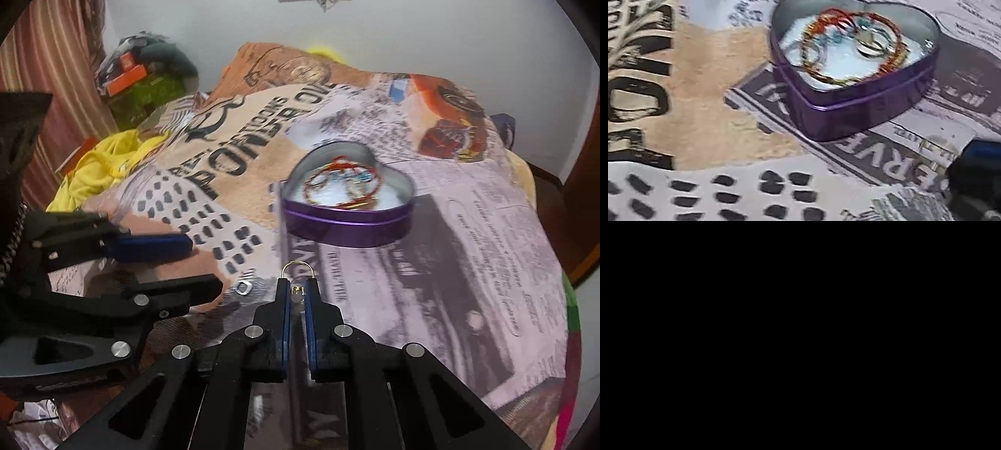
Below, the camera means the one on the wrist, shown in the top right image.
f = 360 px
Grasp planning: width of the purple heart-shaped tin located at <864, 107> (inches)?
That'd be about 3.5in.
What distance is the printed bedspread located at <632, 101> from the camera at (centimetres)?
Somewhere near 16.2cm.
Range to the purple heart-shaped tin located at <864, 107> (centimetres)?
The purple heart-shaped tin located at <864, 107> sits about 17.3cm away.
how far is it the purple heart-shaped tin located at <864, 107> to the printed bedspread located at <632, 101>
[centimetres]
Around 11.9cm.
